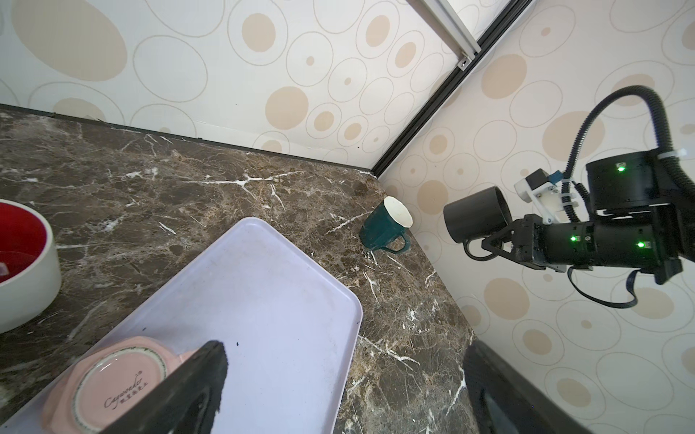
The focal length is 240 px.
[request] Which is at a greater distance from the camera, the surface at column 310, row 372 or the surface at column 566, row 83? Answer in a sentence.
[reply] Of the surface at column 310, row 372 and the surface at column 566, row 83, the one with the larger depth is the surface at column 566, row 83.
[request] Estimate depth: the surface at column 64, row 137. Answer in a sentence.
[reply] The distance from the camera to the surface at column 64, row 137 is 13.4 inches.
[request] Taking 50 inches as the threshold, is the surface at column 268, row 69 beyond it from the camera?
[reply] no
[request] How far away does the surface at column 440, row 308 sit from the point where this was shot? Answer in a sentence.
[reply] The picture puts the surface at column 440, row 308 at a depth of 24.2 inches.
